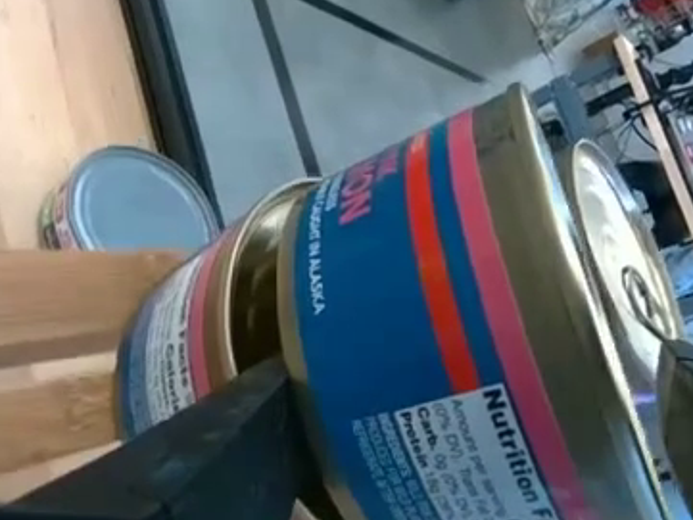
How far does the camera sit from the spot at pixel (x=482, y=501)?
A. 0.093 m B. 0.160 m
A
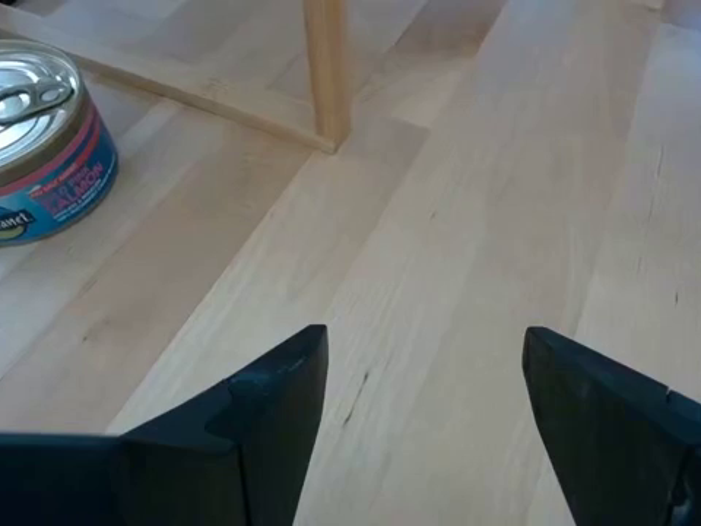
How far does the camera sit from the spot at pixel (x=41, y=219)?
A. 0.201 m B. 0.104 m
A
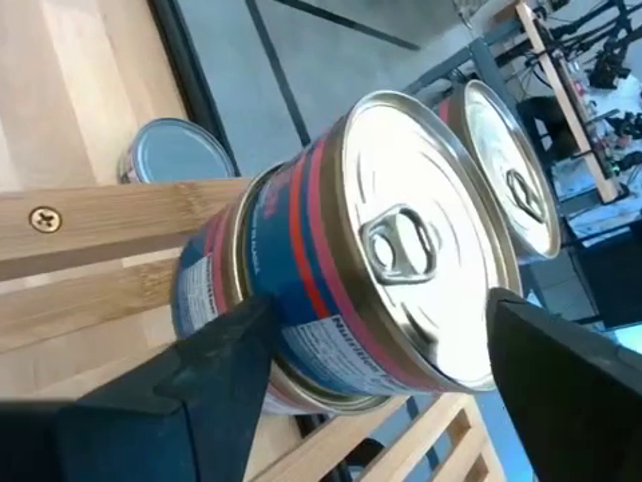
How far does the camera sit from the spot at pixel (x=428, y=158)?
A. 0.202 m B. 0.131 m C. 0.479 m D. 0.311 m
B
